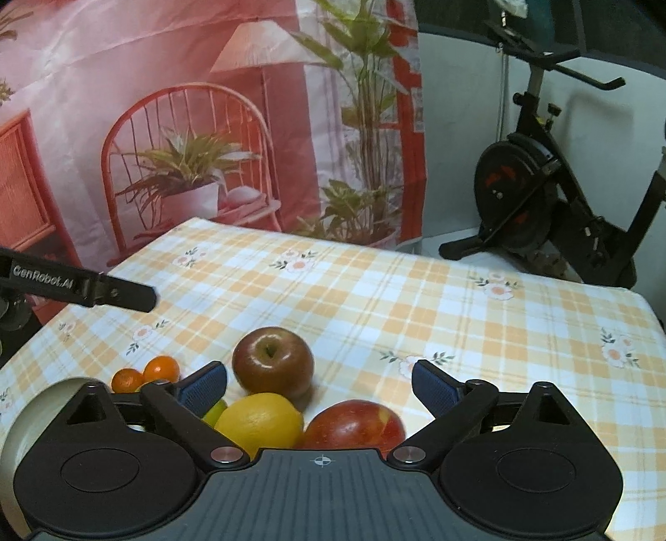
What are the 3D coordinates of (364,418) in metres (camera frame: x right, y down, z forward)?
(0.027, 0.075, 0.172)

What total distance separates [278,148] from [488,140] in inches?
44.27

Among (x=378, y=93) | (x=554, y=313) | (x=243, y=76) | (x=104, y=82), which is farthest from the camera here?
(x=378, y=93)

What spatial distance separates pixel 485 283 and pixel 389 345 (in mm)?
166

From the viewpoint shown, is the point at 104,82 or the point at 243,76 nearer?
the point at 104,82

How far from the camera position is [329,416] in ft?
0.595

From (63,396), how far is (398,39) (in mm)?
1046

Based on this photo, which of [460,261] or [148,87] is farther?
[460,261]

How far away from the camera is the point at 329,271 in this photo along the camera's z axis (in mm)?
411

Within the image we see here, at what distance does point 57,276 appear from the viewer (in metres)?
0.115

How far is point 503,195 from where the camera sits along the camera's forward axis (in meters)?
1.080

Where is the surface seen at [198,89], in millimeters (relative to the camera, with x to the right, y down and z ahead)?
(-263, -440, 538)

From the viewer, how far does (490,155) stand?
1086mm

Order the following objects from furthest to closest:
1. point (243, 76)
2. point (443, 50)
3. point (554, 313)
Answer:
point (443, 50) → point (243, 76) → point (554, 313)

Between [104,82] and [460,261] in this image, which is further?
[460,261]

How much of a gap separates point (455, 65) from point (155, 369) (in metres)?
1.506

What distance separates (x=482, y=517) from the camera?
3.5 centimetres

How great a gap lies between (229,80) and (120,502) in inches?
29.33

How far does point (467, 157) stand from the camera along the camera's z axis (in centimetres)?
125.5

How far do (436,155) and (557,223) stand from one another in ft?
2.046

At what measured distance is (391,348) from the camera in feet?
0.951

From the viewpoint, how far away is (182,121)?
1.842 ft

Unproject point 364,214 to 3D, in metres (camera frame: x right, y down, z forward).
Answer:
(0.135, -0.229, 0.901)
